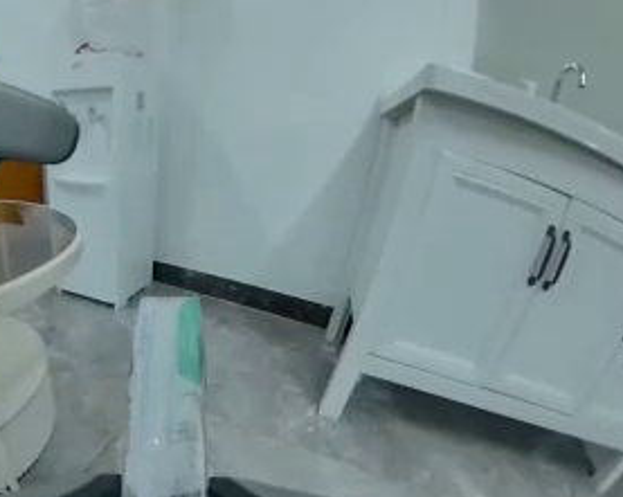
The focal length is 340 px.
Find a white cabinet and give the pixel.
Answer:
(545, 293)

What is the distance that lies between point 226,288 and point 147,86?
799 mm

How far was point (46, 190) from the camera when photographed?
1.292 m

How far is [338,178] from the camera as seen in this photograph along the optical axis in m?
1.184

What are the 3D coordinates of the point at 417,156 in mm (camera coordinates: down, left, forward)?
(-173, -204, 687)

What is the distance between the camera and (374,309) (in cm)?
76.8

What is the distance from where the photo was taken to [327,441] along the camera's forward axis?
0.769 metres

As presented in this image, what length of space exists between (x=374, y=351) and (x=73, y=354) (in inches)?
31.65

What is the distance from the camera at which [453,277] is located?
0.744m

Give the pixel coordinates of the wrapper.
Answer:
(160,471)

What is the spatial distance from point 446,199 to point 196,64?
0.933 metres

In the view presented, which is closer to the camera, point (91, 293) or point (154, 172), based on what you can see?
point (91, 293)

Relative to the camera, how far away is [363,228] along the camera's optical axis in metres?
1.162

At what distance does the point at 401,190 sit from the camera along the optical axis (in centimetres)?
71.3

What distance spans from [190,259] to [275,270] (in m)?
0.347

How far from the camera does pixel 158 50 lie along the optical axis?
3.542 ft

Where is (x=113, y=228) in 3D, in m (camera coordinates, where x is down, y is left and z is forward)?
(-0.084, 0.617, 0.964)

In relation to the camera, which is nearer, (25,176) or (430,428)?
(430,428)

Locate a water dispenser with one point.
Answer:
(113,136)

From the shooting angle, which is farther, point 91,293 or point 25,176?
point 25,176
